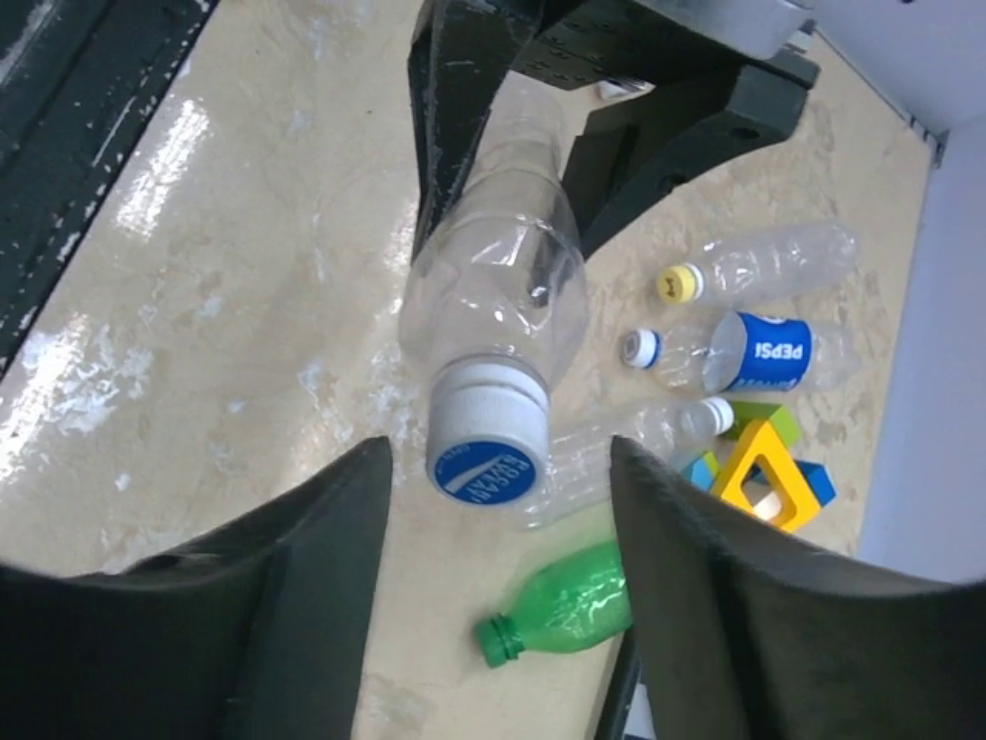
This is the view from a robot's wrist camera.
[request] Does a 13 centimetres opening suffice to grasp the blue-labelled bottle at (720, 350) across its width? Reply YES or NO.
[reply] YES.
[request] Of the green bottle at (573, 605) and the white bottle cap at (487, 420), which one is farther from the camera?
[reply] The green bottle.
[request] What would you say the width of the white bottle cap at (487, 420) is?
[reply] 3 centimetres.
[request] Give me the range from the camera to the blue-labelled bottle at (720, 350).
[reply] 48 centimetres.
